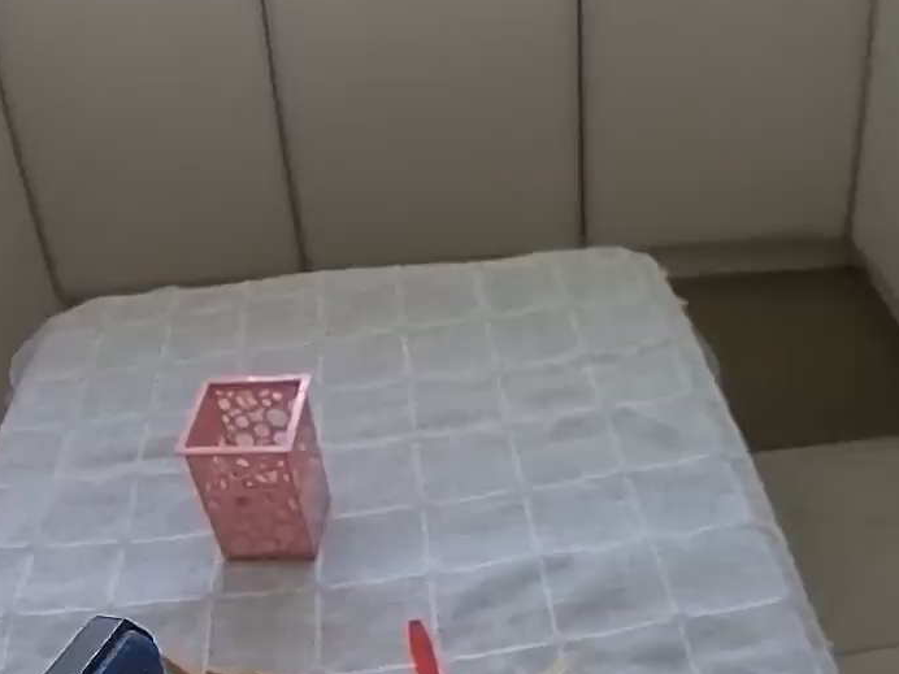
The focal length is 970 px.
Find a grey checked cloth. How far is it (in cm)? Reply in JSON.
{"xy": [542, 475], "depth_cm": 66.6}
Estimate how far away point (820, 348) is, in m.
1.303
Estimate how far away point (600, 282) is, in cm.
85.6
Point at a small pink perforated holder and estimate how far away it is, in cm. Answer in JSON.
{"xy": [252, 452], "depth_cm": 54.9}
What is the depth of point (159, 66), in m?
1.113
